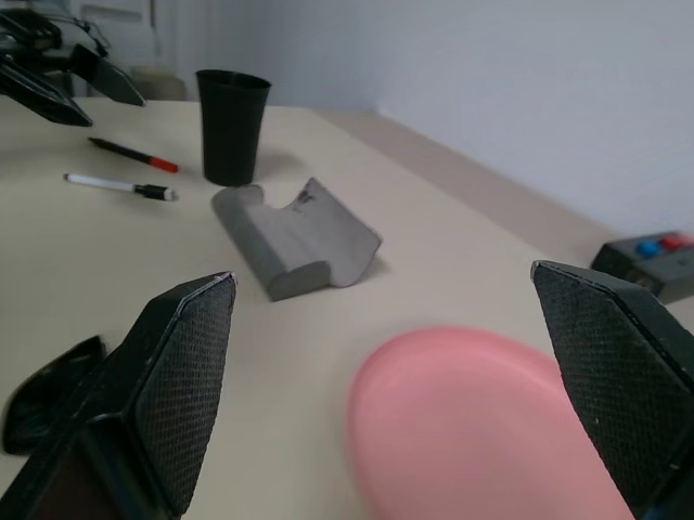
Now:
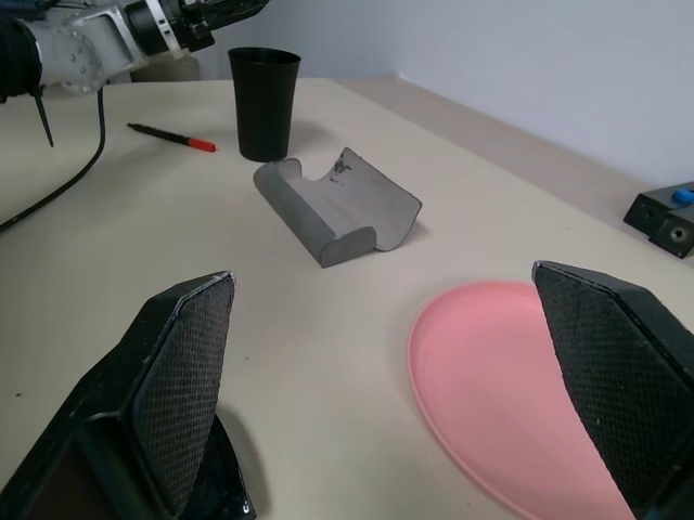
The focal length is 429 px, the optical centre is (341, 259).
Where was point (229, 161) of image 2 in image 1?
[190, 184]
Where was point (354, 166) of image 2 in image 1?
[317, 197]
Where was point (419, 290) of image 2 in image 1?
[371, 331]
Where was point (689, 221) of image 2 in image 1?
[651, 274]
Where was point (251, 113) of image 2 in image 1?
[215, 136]
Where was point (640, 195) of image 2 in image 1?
[605, 245]
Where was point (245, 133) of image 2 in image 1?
[210, 156]
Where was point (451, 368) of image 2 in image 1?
[395, 420]
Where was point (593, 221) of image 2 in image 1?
hidden
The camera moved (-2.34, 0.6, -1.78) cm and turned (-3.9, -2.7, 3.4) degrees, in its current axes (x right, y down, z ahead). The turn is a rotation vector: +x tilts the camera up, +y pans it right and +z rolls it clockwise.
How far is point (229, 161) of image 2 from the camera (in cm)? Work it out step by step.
Same point in image 1: (190, 184)
Lens distortion: small
With the camera's turn undone = (190, 184) rotated by (3.9, 2.7, -3.4) degrees = (205, 163)
Parallax in x = 205 - 229 = -24 px
Pixels from centre = 205 - 341 = -136 px
Depth = (focal length · move right - pixels from centre · move ahead) / parallax = (429 · (-2.34) - (-136) · (-1.78)) / (-24) = (-1003.86 - 242.08) / (-24) = -1245.94 / (-24) = 51.9 cm
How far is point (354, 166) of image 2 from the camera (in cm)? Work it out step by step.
Same point in image 1: (317, 197)
Lens distortion: small
With the camera's turn undone = (317, 197) rotated by (3.9, 2.7, -3.4) degrees = (333, 168)
Parallax in x = 333 - 354 = -21 px
Pixels from centre = 333 - 341 = -8 px
Depth = (focal length · move right - pixels from centre · move ahead) / parallax = (429 · (-2.34) - (-8) · (-1.78)) / (-21) = (-1003.86 - 14.24) / (-21) = -1018.1 / (-21) = 48.5 cm
